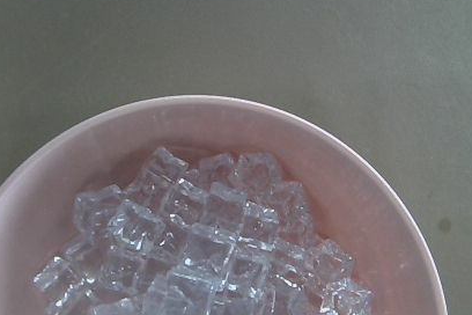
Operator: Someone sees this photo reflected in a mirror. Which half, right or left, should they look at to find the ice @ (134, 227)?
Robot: right
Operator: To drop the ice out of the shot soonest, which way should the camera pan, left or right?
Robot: right
